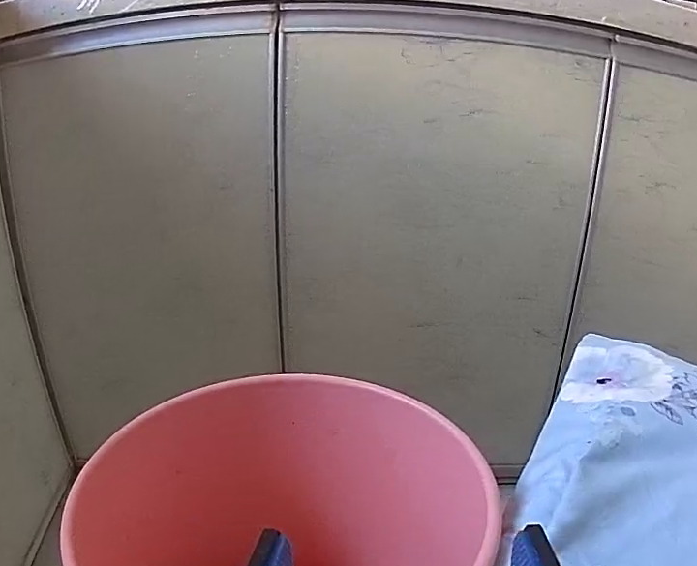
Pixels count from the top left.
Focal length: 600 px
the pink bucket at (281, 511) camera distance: 40.0 cm
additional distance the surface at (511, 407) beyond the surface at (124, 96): 18.0 cm
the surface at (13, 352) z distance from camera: 75.5 cm
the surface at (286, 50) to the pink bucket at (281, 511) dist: 51.5 cm
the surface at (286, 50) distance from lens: 67.0 cm
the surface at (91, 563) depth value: 25.2 cm
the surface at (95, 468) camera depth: 29.8 cm
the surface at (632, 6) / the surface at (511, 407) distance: 60.3 cm
